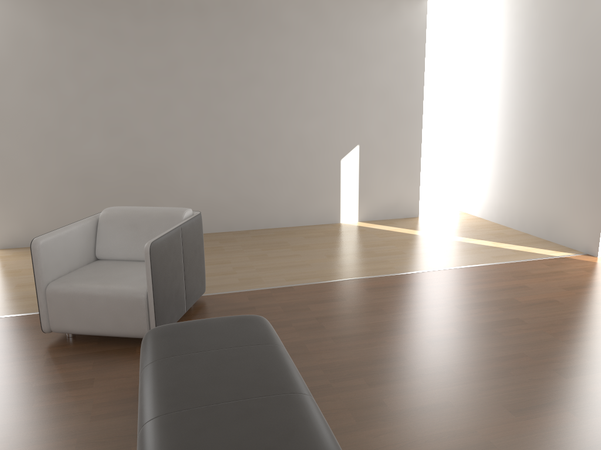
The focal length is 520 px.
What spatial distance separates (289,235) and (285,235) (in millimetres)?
45

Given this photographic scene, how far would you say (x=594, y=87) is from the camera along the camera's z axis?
471cm

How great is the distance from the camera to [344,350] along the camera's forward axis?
3.06 m

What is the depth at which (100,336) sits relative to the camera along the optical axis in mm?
3288

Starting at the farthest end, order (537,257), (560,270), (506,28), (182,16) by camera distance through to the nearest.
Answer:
1. (506,28)
2. (182,16)
3. (537,257)
4. (560,270)

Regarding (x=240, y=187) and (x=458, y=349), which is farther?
(x=240, y=187)

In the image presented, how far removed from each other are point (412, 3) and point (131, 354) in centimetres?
496

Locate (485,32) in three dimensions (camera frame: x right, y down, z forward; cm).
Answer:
(219, -228, 615)

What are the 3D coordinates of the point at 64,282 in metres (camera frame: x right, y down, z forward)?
(-1.43, 0.35, 3.14)

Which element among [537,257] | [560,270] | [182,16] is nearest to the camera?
[560,270]

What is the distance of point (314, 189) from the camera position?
613cm

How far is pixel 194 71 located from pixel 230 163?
1040 mm

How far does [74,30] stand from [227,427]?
4.65 meters

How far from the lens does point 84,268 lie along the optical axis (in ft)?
11.3

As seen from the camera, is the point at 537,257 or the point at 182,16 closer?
the point at 537,257

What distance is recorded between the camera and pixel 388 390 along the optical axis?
263 cm

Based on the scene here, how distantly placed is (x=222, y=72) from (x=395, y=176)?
239cm

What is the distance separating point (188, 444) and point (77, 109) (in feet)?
14.6

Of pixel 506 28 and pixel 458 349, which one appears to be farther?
pixel 506 28

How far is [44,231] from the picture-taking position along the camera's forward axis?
17.8 ft

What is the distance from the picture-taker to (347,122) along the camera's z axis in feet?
19.9

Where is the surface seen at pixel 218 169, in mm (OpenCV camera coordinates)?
(-908, -615, 5772)

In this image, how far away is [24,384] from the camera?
2.73 meters
